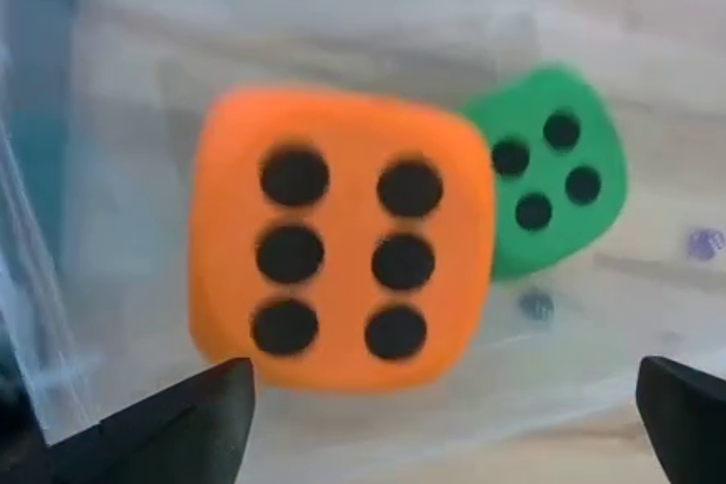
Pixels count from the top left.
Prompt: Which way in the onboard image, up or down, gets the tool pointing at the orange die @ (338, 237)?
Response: up

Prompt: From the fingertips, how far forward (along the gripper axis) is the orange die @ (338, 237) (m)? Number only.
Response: 0.035

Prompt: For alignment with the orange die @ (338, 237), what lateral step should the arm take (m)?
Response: 0.026 to the left

